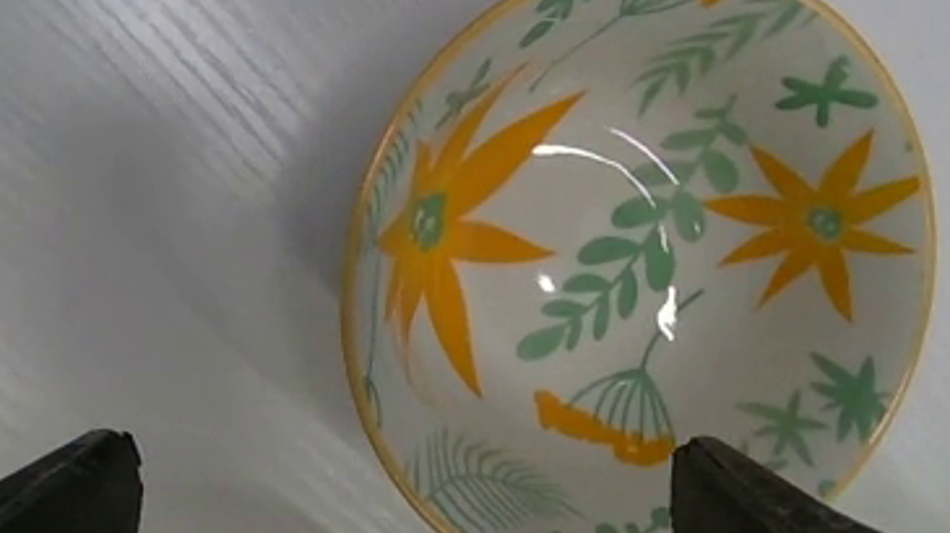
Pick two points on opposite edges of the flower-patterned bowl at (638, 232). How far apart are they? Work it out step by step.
True size ≈ 12.0 cm
Edges: (368, 430), (903, 102)
Apparent size = sqrt((903 - 368)^2 + (430 - 102)^2) = 628 px
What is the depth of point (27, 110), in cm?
20.1
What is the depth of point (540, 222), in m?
0.233
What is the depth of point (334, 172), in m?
0.219
